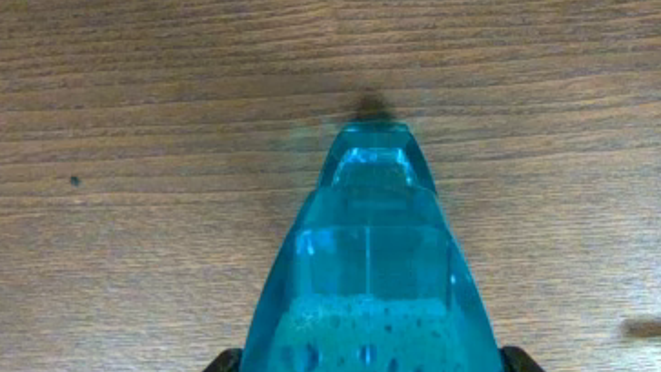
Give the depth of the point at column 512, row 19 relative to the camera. About 7.3 inches
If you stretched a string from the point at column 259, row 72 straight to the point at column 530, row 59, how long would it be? About 3.5 inches
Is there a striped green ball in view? No
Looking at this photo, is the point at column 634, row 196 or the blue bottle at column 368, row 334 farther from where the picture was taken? The point at column 634, row 196
